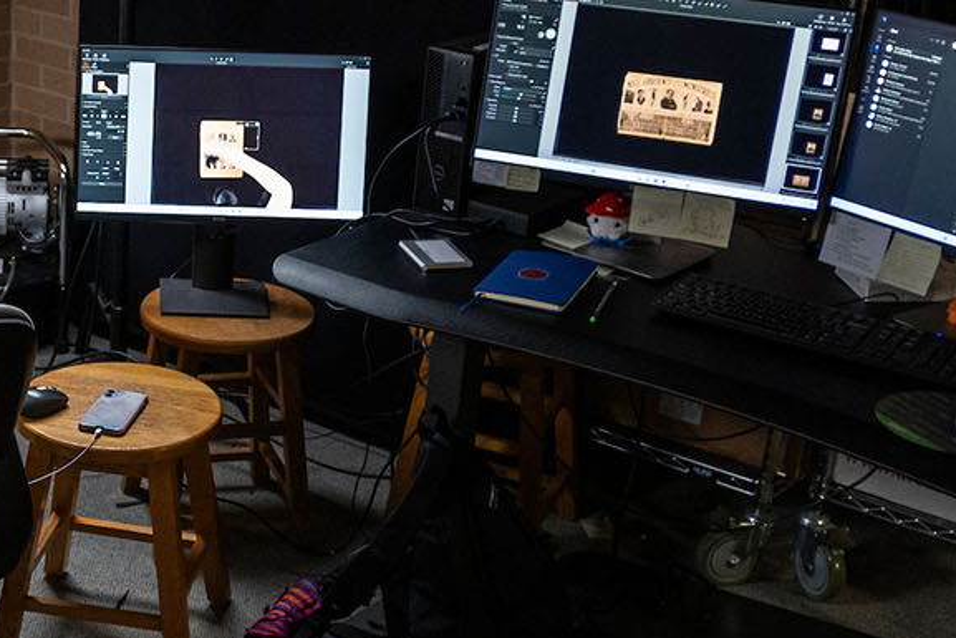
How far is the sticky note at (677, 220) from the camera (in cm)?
292.4
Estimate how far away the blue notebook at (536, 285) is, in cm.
279.9
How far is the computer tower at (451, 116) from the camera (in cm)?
308.6
